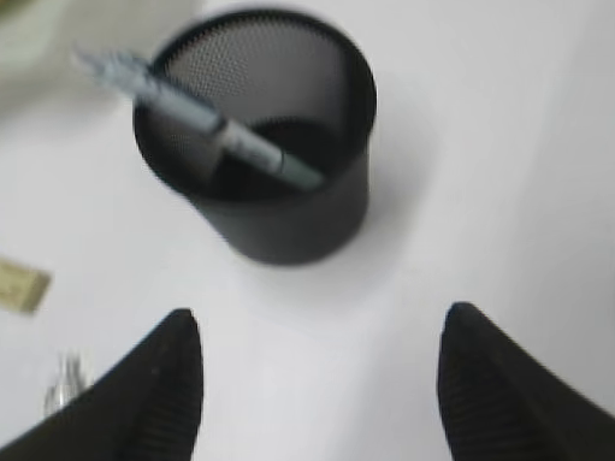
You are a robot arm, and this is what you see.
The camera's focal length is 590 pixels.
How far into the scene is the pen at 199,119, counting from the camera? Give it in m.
Somewhere near 0.223 metres.
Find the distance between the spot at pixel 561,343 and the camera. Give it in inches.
10.1 inches, roughly.
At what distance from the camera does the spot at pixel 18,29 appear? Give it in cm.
Depth: 34.4 centimetres.
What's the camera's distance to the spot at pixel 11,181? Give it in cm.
That's 31.8 centimetres.
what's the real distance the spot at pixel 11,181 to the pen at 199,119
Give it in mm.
About 150 millimetres.
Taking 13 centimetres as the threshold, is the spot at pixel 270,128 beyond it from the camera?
yes
